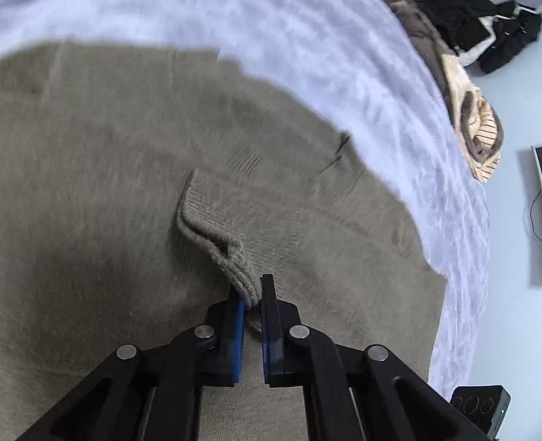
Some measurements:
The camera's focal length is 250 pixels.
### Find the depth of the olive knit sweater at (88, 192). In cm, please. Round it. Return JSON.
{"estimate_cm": 9}

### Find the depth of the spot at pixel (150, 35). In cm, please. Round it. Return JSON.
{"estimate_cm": 13}

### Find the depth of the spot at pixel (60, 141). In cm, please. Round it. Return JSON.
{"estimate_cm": 9}

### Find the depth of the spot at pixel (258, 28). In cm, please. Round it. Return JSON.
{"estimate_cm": 17}

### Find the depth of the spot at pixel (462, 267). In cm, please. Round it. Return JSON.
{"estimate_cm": 42}

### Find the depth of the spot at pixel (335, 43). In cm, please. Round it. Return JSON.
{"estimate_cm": 24}

